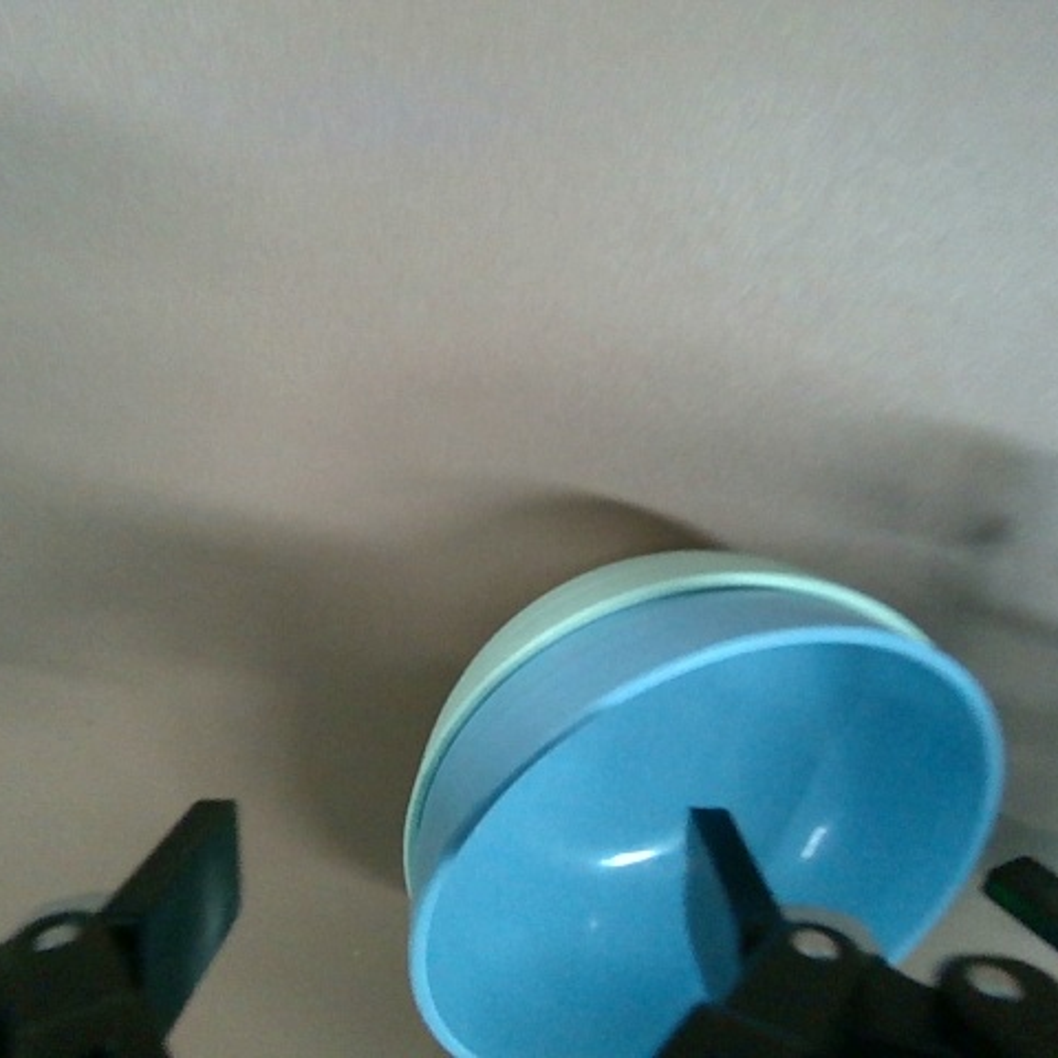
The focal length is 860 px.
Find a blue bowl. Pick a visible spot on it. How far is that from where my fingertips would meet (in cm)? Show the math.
Where the fingertips would meet: pixel (462, 861), depth ≈ 16.4 cm
Blue bowl: pixel (776, 706), depth ≈ 22.3 cm
Forward = object depth - fingertip depth = 22.3 - 16.4 = 5.9 cm
Right of the fingertips ≈ 7.8 cm
Down from the fingertips ≈ -1.8 cm
Total distance = √(forward² + right² + down²) = √(5.9² + 7.8² + (-1.8)²) = 9.9 cm
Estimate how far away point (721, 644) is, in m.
0.154
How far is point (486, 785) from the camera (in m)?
0.154
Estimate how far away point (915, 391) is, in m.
0.219
